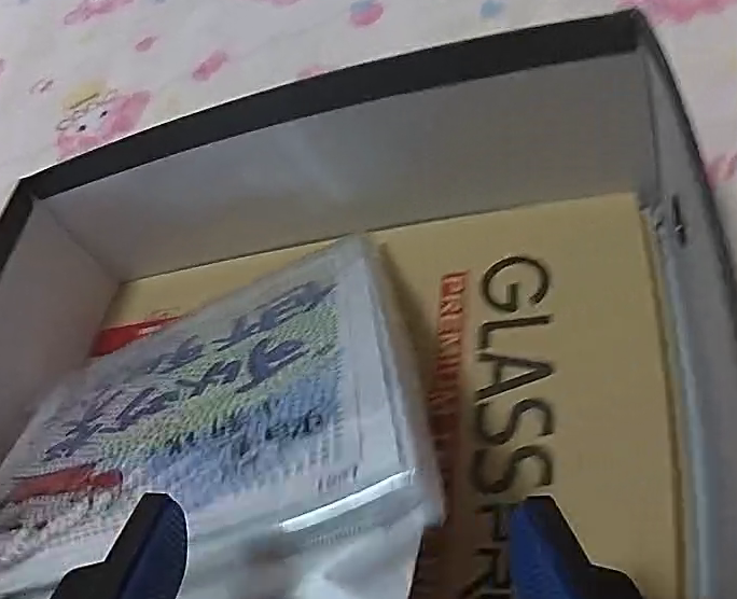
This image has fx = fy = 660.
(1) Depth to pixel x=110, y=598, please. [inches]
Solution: Roughly 3.2 in.
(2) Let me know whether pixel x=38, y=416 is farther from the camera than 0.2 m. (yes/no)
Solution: yes
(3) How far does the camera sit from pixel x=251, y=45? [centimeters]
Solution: Approximately 46.7 cm.
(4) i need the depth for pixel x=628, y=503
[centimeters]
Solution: It's 18.8 cm away.
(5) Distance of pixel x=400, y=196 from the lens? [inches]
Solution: 11.0 in, roughly.
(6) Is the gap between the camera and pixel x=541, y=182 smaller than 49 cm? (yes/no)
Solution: yes
